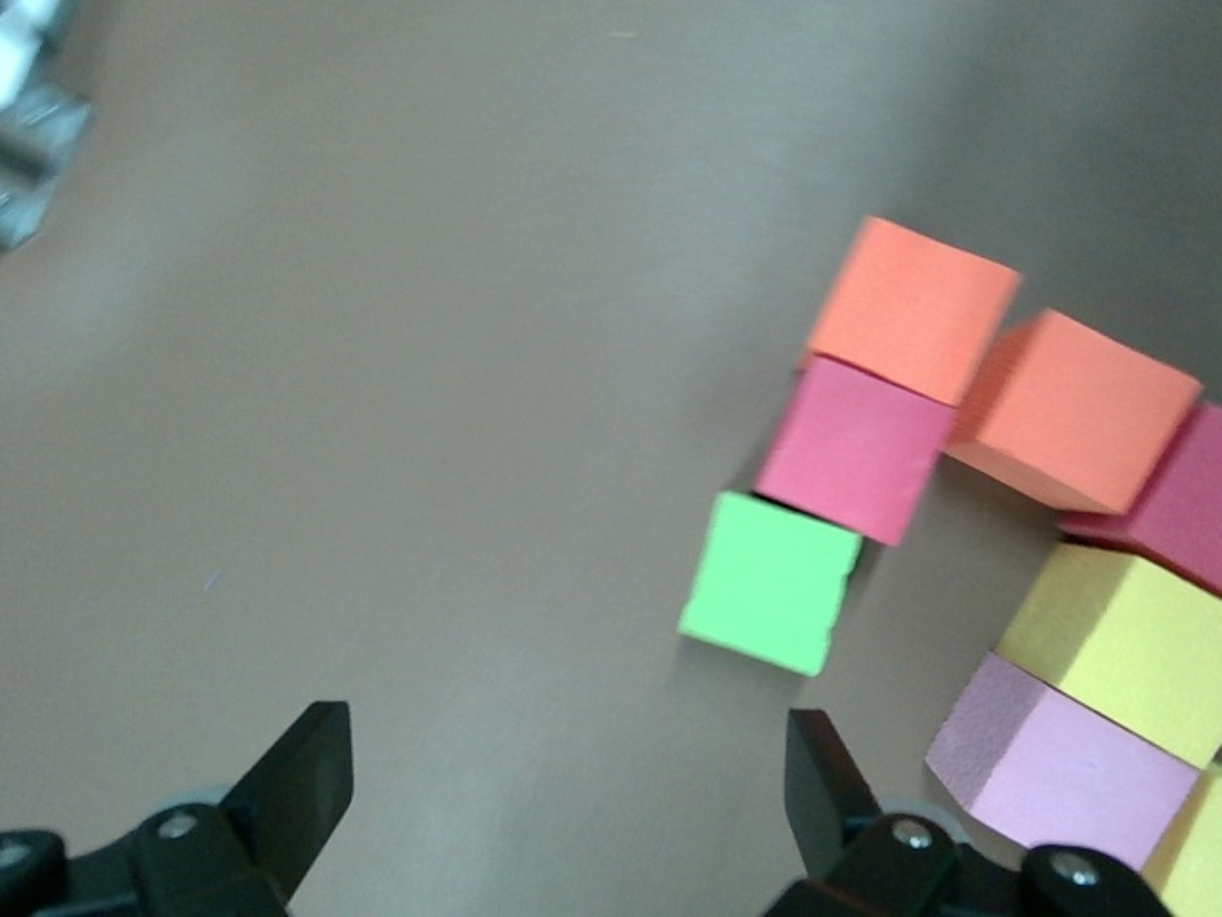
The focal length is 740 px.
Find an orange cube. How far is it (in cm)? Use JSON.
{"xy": [913, 306], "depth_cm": 29.9}
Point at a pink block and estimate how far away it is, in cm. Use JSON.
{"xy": [860, 440], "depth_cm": 30.0}
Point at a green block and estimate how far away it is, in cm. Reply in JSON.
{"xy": [766, 600], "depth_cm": 29.8}
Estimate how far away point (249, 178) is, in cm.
39.8
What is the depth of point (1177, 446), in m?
0.29
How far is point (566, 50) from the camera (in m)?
0.38
